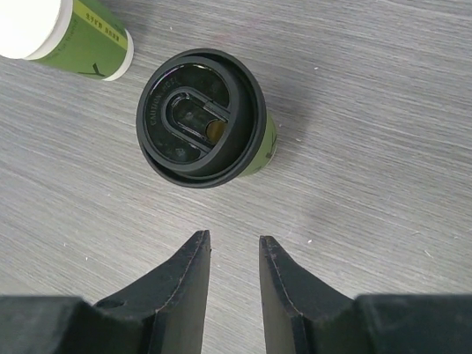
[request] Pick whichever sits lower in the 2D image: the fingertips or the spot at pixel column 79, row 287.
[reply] The spot at pixel column 79, row 287.
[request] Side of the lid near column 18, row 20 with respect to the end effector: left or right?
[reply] Left.
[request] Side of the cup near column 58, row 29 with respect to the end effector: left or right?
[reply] Left.
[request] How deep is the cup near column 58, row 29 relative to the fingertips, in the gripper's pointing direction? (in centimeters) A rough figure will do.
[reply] About 19cm.
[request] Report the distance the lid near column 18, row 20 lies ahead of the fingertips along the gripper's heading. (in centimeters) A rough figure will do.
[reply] About 19cm.
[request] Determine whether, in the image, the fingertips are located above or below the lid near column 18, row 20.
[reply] Below.
